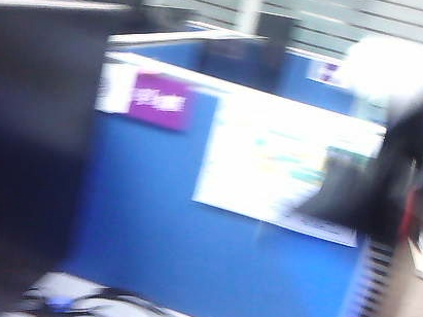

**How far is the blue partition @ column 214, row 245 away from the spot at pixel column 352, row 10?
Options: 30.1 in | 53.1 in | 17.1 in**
53.1 in

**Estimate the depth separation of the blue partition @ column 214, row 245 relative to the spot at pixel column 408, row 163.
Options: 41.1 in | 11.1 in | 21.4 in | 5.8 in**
21.4 in

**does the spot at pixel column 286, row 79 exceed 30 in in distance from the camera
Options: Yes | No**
Yes

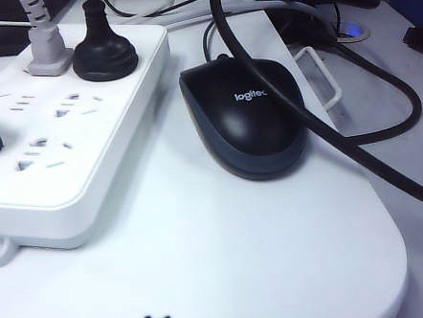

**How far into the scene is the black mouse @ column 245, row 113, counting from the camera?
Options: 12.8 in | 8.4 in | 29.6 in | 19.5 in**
8.4 in

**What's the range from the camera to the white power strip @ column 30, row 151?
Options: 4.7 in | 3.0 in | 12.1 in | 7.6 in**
7.6 in

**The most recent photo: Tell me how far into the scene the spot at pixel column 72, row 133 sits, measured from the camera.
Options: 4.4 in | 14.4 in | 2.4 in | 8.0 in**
8.0 in

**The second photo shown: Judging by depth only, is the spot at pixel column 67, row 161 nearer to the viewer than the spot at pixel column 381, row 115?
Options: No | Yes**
Yes

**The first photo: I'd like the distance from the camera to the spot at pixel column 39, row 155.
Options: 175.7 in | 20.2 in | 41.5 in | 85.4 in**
20.2 in

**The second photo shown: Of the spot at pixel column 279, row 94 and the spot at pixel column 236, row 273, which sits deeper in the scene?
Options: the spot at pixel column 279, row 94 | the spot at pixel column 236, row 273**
the spot at pixel column 279, row 94

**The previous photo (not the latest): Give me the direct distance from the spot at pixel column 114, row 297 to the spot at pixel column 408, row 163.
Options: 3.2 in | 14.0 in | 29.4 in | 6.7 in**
29.4 in

